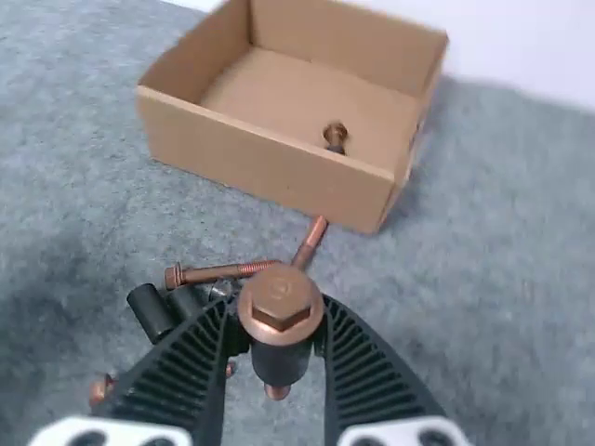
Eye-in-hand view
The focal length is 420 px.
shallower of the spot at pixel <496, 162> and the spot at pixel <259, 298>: the spot at pixel <259, 298>
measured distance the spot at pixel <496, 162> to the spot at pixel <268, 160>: 20.6 centimetres
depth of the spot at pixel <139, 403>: 8.1 centimetres
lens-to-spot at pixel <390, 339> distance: 26.6 centimetres
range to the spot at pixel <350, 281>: 28.7 centimetres
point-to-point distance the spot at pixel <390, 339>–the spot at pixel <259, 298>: 18.0 centimetres
